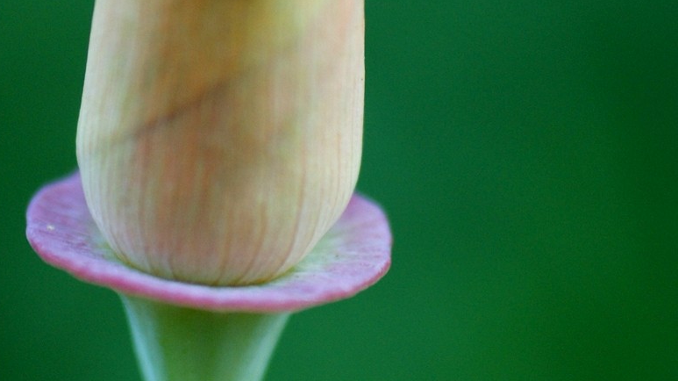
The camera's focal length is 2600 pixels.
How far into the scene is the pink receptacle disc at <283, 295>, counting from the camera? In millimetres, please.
about 77 millimetres

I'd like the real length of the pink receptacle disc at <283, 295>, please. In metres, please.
about 0.011 metres

